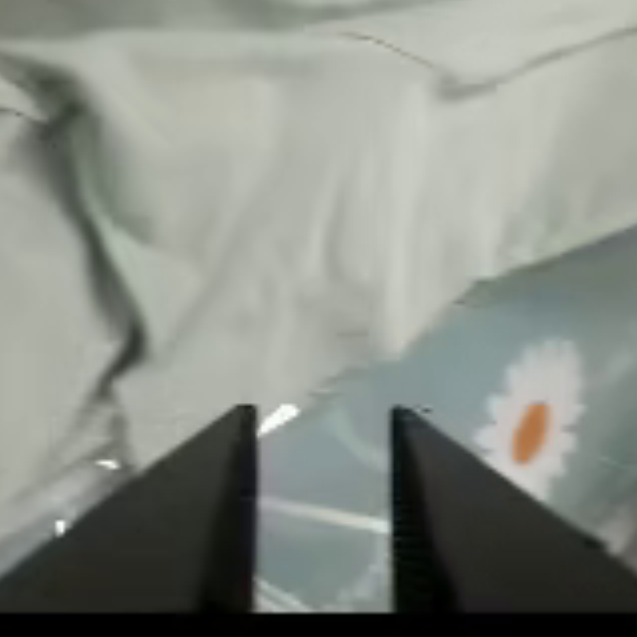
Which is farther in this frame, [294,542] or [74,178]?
[294,542]

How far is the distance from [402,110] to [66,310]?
170mm

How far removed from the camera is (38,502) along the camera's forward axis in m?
0.32

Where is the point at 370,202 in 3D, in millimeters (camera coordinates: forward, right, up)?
(400, 22, 48)

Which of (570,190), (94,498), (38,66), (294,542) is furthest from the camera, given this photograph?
(570,190)

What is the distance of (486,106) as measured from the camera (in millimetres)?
442

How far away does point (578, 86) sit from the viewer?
50.4cm

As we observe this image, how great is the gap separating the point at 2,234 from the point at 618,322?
1.446 feet

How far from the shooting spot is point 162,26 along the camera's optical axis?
30.2 centimetres

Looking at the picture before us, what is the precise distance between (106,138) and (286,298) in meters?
0.11

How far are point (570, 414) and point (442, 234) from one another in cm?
20.7

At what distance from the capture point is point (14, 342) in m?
0.29

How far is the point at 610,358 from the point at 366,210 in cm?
28.8

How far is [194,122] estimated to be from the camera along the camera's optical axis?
1.053 feet

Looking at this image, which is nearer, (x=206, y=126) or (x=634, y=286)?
(x=206, y=126)

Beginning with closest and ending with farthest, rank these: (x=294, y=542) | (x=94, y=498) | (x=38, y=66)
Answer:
(x=38, y=66), (x=94, y=498), (x=294, y=542)

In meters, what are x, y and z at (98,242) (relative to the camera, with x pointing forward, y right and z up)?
(0.307, -0.070, 0.024)

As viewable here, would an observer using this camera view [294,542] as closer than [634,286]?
Yes

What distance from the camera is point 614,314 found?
1.996ft

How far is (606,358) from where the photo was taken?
0.62 metres

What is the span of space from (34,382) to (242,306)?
8.7 cm

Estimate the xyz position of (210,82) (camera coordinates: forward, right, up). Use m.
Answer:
(0.321, -0.036, 0.079)

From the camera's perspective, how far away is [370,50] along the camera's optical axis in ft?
1.23
